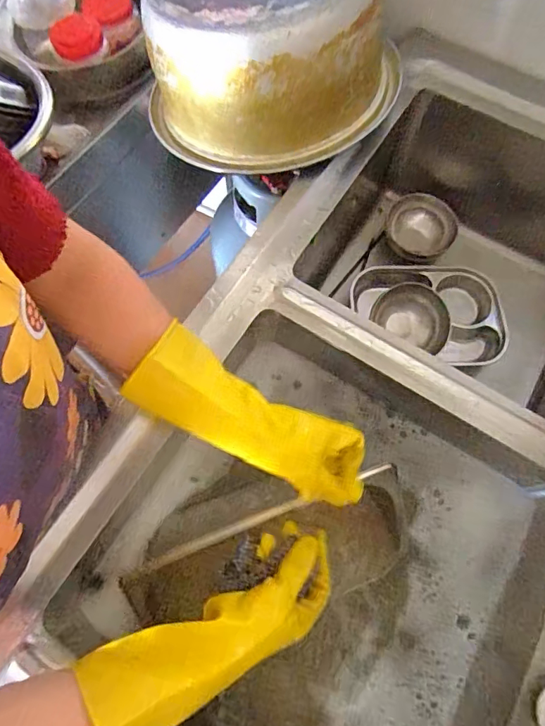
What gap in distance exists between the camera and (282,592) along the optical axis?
45.1cm

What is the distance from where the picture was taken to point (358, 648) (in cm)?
56.9

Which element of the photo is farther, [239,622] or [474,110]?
[474,110]

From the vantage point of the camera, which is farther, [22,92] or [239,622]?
[22,92]

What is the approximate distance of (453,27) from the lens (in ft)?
2.321

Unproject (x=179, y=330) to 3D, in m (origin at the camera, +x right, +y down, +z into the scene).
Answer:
(-0.088, -0.033, 0.435)

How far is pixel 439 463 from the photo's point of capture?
25.04 inches

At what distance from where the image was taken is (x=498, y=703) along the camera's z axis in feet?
1.754

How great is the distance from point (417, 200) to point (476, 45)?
253mm

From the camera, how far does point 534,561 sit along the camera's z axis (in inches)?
22.54

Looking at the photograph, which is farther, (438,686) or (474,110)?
(474,110)

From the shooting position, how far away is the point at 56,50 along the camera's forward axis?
0.779 metres

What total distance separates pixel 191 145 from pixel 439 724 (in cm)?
79.4

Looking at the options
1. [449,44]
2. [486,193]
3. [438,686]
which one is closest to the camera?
[438,686]

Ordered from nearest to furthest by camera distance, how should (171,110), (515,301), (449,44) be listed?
(171,110) → (449,44) → (515,301)

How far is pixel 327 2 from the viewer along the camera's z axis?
1.597ft

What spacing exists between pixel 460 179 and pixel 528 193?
0.119 meters

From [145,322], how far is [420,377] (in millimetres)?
322

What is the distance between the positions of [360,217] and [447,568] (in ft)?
2.118

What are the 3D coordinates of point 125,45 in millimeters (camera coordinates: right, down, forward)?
(-273, -592, 828)

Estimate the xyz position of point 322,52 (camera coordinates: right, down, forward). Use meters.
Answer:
(0.058, -0.369, 0.532)

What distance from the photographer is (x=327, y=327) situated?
1.883 feet

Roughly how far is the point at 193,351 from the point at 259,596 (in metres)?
0.239
